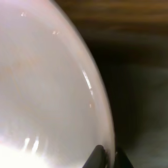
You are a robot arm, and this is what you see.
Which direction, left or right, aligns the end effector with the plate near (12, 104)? Easy: left.
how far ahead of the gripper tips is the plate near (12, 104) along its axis Close to 32 mm.
